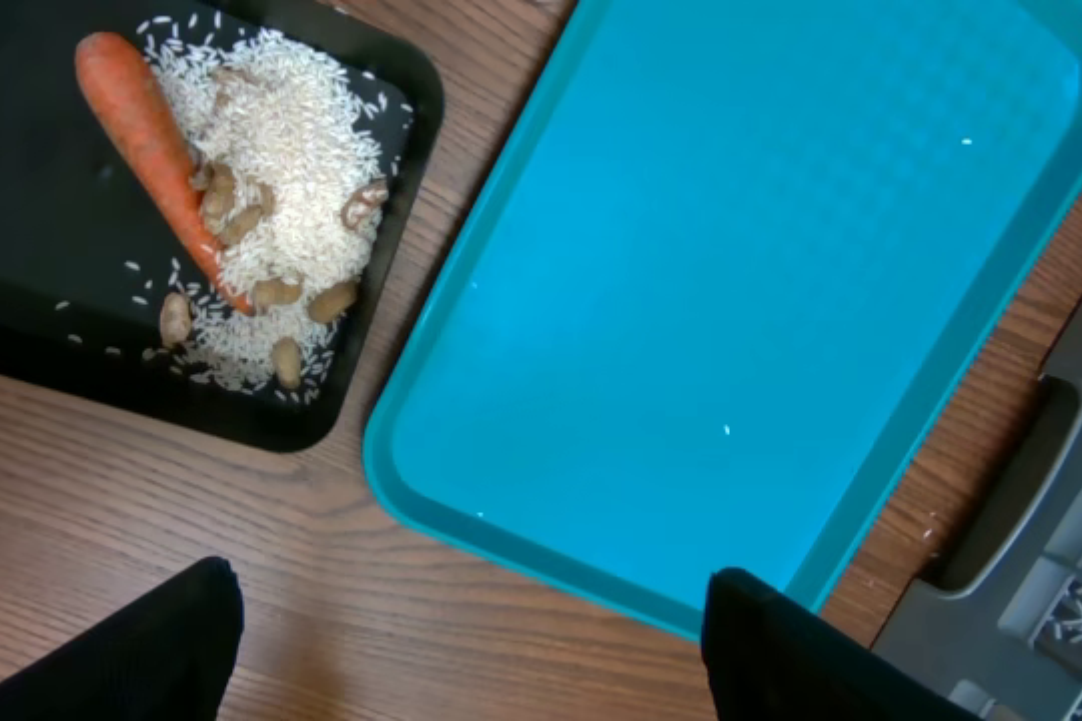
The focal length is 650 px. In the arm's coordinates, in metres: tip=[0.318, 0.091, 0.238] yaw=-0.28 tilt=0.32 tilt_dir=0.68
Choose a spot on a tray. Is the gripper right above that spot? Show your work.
Tray: at (790, 173)
Where the gripper would land: (382, 333)
Error right in the image ≈ 0.217 m
Error up in the image ≈ 0.085 m
Image right, in the arm's axes = (cos(yaw), sin(yaw)) = (cos(-0.28), sin(-0.28)) = (0.961, -0.276)
Image up, in the arm's axes = (-sin(yaw), cos(yaw)) = (0.276, 0.961)
Move = error right * image right + error up * image up = 0.217 * (0.961, -0.276) + 0.085 * (0.276, 0.961) = (0.232, 0.022) m
New position = tip + move = (0.318, 0.091) + (0.232, 0.022) = (0.550, 0.113) m
Distance to move = sqrt(0.232^2 + 0.022^2) = 0.233 m
Lined up (within 0.02 m)? 0.233 >= 0.02, so no
